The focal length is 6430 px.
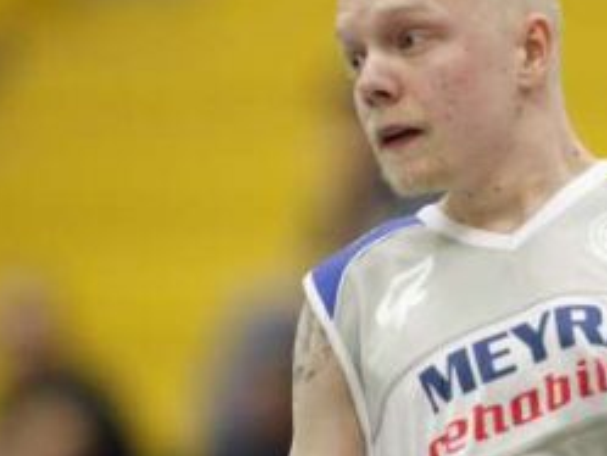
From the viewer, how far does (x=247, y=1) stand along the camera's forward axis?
29046mm

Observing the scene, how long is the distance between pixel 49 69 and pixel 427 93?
23165 mm

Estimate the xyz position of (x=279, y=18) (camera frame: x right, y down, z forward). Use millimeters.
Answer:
(-109, -936, 28730)

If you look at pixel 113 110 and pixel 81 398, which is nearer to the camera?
pixel 81 398

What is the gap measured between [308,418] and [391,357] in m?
0.14

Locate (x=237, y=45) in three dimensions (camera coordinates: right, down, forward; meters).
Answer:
(-0.29, -0.82, 28.80)

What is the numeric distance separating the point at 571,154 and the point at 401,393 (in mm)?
406

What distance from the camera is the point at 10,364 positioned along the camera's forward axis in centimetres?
1966

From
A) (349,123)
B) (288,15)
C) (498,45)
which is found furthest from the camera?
(288,15)

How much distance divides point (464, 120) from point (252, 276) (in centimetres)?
1928

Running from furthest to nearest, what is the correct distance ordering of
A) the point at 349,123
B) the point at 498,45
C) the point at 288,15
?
the point at 288,15 > the point at 349,123 > the point at 498,45

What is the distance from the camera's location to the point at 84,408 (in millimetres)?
18797

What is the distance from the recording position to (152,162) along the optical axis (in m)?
28.3

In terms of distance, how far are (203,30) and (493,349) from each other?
2236 cm

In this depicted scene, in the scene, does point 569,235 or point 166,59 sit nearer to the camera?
point 569,235

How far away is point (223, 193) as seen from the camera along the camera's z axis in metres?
27.5

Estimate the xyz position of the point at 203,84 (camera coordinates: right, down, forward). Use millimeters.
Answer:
(-446, -642, 28736)

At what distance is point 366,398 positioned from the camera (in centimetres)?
695

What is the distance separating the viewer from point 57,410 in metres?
18.9

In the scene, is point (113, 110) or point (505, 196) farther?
point (113, 110)

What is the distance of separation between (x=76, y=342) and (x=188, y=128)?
523 centimetres

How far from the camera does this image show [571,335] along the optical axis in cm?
677

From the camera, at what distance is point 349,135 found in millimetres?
16408
